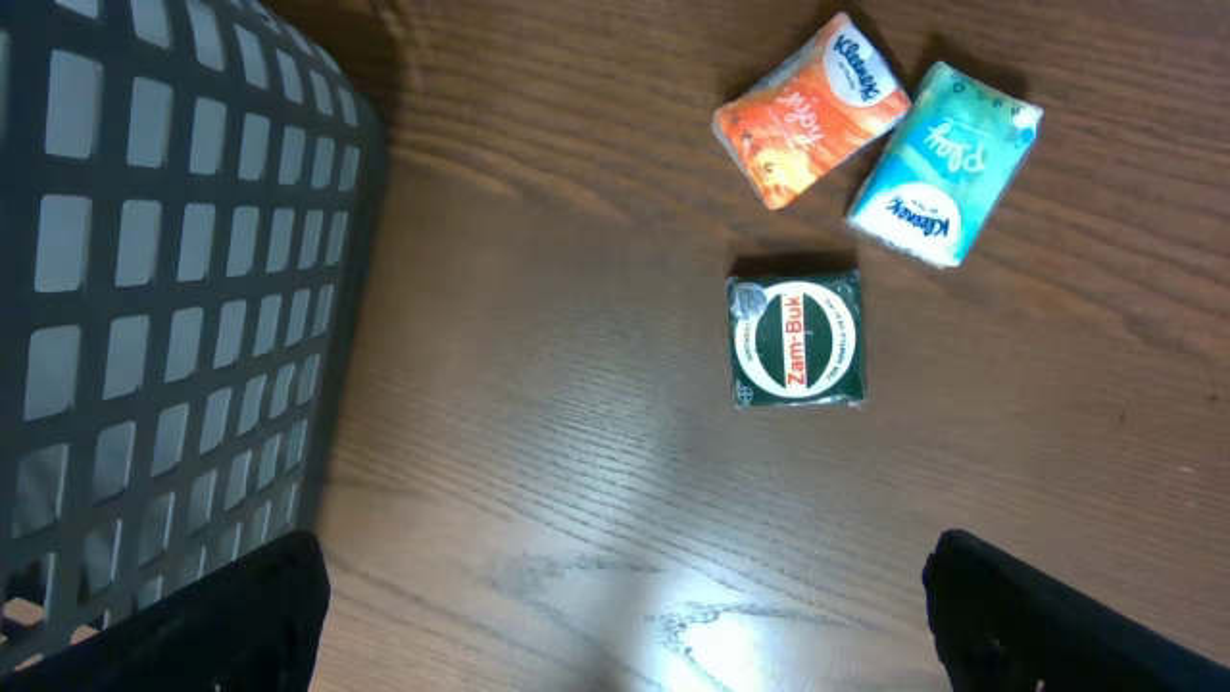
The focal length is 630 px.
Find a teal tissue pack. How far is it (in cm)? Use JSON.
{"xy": [958, 147], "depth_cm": 26.5}
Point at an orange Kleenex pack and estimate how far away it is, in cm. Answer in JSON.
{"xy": [831, 98], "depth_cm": 26.8}
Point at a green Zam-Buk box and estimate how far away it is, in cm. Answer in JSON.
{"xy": [796, 316], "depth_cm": 29.3}
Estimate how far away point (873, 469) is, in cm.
32.2
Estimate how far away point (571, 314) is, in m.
0.34
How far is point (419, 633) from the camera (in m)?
0.38
